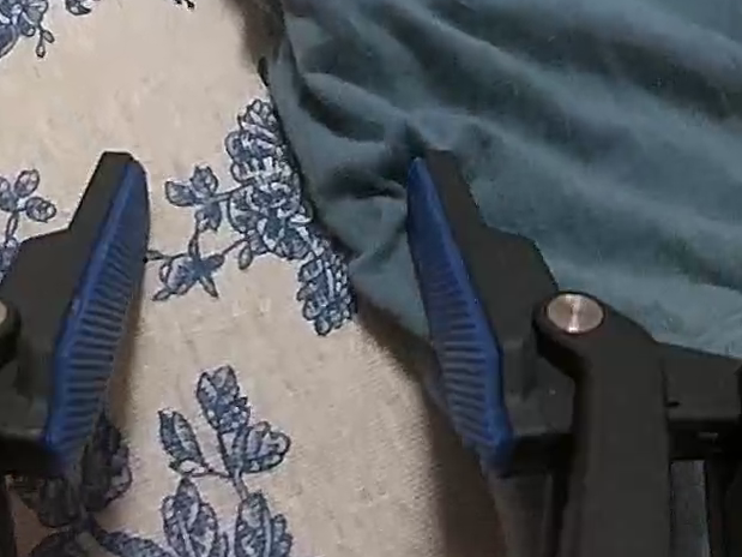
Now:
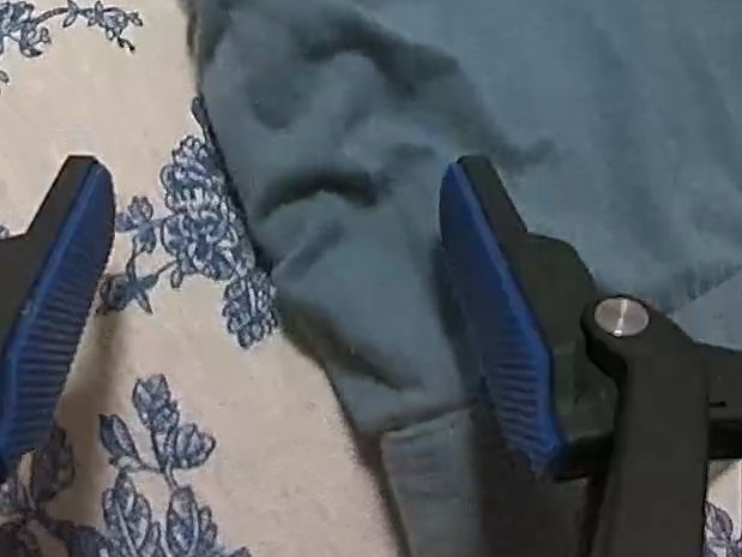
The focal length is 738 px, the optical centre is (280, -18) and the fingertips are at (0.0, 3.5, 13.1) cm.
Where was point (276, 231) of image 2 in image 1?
[342, 213]
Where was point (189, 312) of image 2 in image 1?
[260, 296]
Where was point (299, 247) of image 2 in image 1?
[371, 231]
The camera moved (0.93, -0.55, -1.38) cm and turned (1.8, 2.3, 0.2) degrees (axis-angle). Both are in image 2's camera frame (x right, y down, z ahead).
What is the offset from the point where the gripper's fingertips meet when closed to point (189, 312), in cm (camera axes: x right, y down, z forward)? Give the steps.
Match in image 1: (260, 296)
Lens distortion: too large to triangulate
Depth by eye: about 12.9 cm
Right of the camera: about -1.7 cm
Down from the camera: about 6.2 cm
From the fingertips = (right, down, depth) - fingertips = (-1.7, 6.2, 12.9) - (0.0, 3.5, 13.1) = (-1.7, 2.7, -0.2) cm
Would the fingertips close on that exact spot? no
